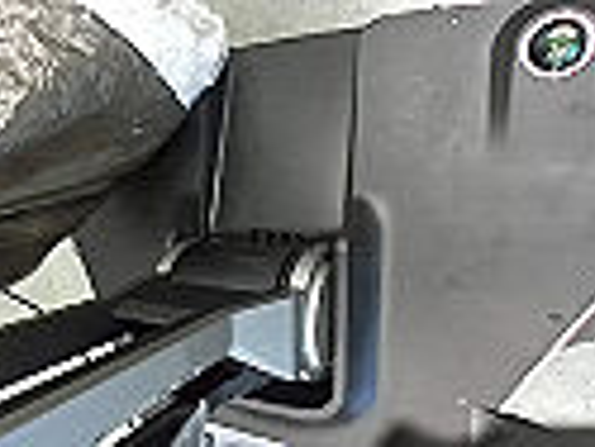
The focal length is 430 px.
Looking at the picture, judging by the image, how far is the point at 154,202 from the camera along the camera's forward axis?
0.55 meters

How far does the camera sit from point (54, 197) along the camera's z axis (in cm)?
38.8

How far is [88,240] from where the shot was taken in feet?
1.95

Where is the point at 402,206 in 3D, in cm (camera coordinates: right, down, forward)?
(9.9, -1.6, 41.2)

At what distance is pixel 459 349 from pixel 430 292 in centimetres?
5.5

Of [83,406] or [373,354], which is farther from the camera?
[373,354]

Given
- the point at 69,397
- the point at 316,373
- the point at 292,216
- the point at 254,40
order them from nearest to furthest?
the point at 69,397, the point at 316,373, the point at 292,216, the point at 254,40

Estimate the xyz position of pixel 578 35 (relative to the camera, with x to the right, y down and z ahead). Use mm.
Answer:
(224, -151, 353)

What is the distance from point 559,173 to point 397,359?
213 mm

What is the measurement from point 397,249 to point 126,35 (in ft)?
1.01

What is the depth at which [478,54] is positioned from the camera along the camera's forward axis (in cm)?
39.4

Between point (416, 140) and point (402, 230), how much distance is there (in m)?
0.09

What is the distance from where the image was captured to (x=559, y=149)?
36.8 centimetres

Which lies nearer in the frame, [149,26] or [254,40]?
[149,26]

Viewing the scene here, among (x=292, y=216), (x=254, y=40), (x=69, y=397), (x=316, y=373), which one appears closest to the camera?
(x=69, y=397)

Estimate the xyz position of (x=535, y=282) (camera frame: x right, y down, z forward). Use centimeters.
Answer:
(20.1, 5.0, 37.2)

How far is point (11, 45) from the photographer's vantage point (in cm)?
31.9

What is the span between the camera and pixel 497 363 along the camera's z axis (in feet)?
1.24

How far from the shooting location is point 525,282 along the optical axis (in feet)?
1.23

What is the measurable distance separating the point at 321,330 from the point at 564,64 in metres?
0.30

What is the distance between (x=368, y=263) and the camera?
1.366 ft

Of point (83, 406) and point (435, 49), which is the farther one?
point (435, 49)

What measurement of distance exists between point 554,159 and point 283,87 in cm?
29.9
